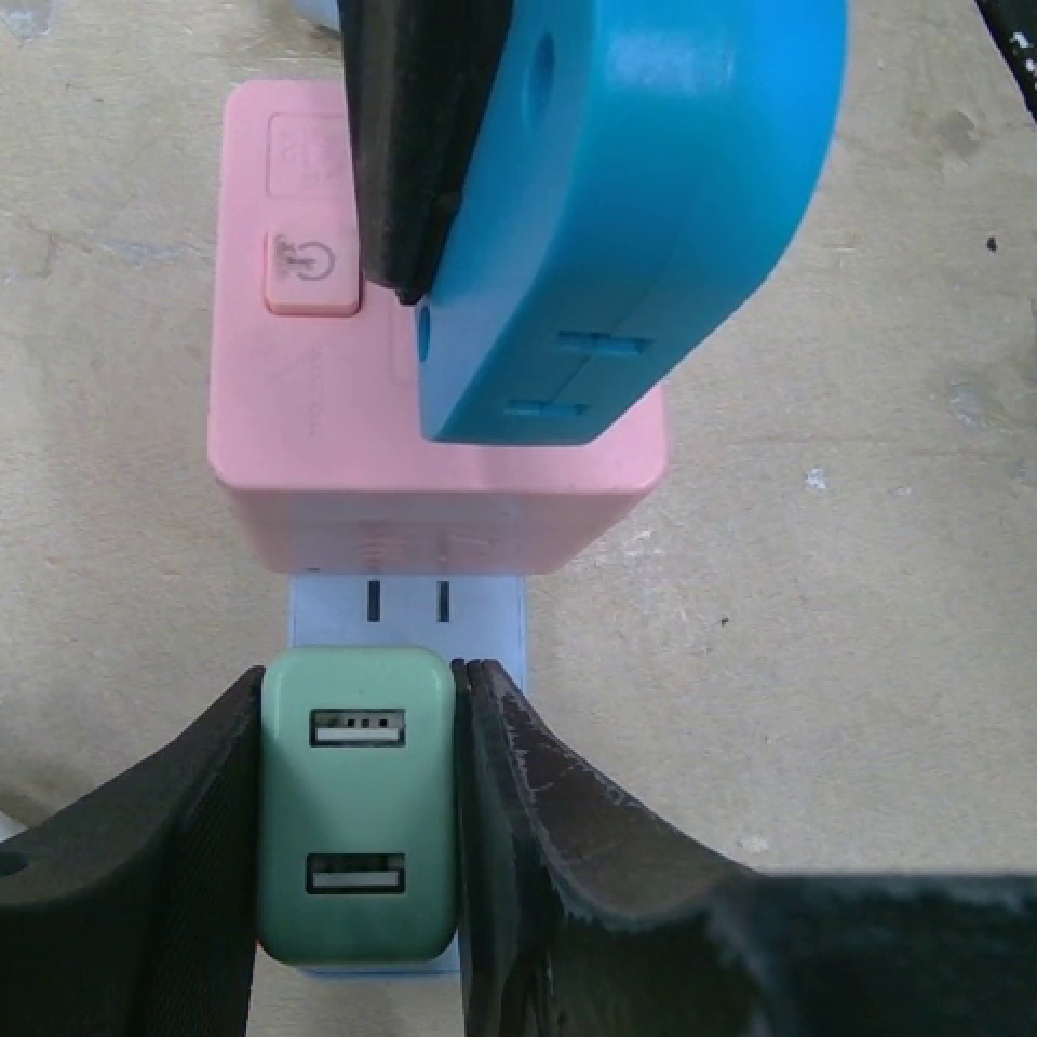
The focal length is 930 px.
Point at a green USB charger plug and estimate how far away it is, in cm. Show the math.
Position in the image: (355, 873)
Endpoints: (357, 647), (357, 964)
Size in pixels = 964 − 647 = 317 px
True size ≈ 3.9 cm
Depth = focal length × true size ÷ size in pixels = 930 × 3.9 ÷ 317 = 11.4 cm
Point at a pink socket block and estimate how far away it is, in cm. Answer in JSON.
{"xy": [359, 497], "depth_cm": 11.8}
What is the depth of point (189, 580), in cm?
19.5
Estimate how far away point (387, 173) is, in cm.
7.7
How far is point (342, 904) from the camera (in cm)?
11.5
